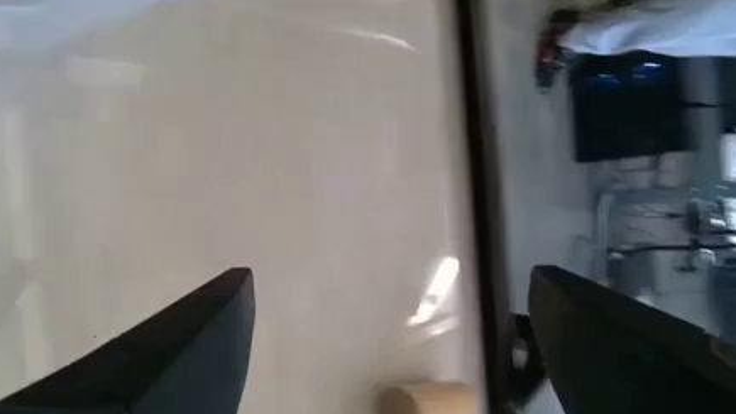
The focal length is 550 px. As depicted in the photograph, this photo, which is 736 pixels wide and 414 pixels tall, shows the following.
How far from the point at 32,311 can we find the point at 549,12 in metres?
2.790

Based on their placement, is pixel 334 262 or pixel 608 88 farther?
pixel 608 88

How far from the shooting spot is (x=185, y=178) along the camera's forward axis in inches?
9.39

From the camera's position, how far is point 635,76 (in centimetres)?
260.6

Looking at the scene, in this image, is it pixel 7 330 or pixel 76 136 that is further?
pixel 76 136

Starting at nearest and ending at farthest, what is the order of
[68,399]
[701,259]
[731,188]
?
[68,399], [731,188], [701,259]

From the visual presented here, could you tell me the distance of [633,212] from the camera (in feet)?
10.243

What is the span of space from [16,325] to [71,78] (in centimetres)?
9.4

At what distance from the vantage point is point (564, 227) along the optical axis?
260.8cm

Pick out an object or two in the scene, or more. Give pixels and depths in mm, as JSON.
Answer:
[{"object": "tan cylinder", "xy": [423, 409], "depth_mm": 309}]

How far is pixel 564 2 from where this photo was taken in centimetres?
277.6

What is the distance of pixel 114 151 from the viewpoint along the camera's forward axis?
0.216m

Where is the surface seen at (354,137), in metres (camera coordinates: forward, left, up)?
(0.322, 0.008, 0.040)

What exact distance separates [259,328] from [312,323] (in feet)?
0.111

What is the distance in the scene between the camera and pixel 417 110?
0.369 metres

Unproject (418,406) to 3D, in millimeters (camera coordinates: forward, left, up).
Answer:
(308, -28, -111)

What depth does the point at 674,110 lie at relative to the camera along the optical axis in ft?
8.375

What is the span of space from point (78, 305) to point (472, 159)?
0.287m
